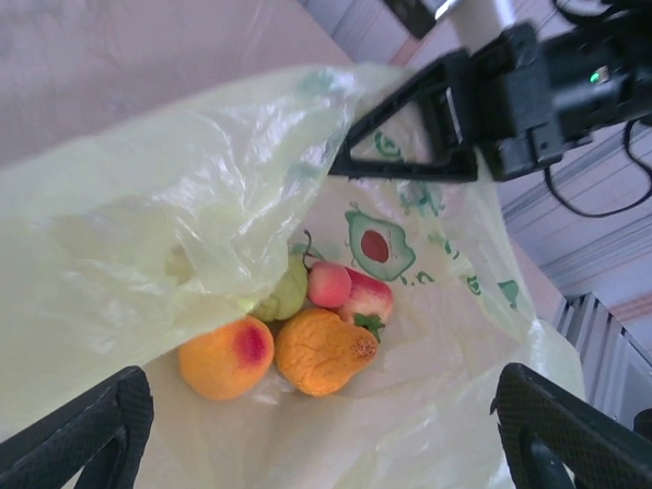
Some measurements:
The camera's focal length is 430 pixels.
Q1. What distance is the pink-red fruit at (345,288) from the camera at? In inches, please. Return JSON.
A1. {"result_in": 14.2}

Q2. Depth reading at the pale green fruit at (286,295)? In inches, please. Return JSON.
A2. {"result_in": 13.2}

Q3. Is the lumpy orange fruit nearer to the point the photo was taken from than the spot at pixel (264,50)? Return JSON.
A3. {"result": true}

Q4. Give me the range from the camera to the peach-coloured fruit at (225,358). In inches, please. Return JSON.
A4. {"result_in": 11.4}

